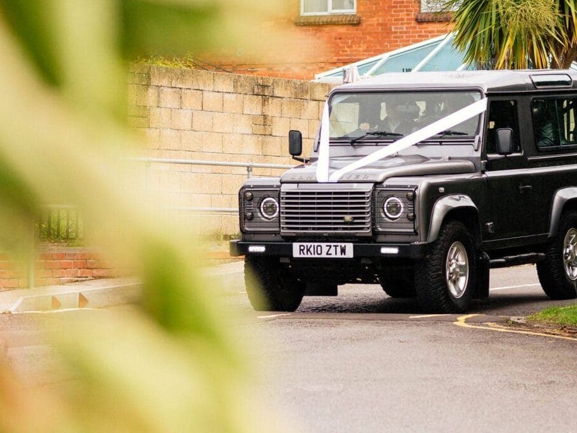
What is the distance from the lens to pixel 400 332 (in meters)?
10.5

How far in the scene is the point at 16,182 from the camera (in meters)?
0.39

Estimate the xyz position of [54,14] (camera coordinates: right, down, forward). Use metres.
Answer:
(-0.07, -0.06, 0.41)

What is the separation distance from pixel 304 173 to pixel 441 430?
6048 mm

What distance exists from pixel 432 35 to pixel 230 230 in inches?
1091

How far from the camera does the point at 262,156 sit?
18.6 meters

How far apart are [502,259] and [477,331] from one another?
8.70 ft

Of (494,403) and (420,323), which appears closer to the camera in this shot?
(494,403)

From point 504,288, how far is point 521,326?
425cm

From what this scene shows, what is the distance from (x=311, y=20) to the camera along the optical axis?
537mm

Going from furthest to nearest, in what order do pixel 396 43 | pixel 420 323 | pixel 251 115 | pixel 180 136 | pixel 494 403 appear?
pixel 396 43 → pixel 251 115 → pixel 420 323 → pixel 494 403 → pixel 180 136

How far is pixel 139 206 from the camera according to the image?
40 cm

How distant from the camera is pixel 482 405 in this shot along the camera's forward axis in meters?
7.54

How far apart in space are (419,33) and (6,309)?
93.7ft

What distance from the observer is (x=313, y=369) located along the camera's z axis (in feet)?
25.1

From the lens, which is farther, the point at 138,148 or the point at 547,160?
the point at 547,160

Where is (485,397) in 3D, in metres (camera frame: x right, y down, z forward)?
(1.09, 1.00, 7.78)

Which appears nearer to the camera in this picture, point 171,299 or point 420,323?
point 171,299

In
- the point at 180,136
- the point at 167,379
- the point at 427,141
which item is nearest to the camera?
the point at 167,379

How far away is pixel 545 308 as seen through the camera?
12.7 m

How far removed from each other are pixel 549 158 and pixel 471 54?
8.26 m

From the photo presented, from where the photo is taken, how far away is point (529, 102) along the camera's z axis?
1402 centimetres

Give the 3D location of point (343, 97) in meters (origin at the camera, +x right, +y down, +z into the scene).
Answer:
(0.54, -1.17, 13.90)
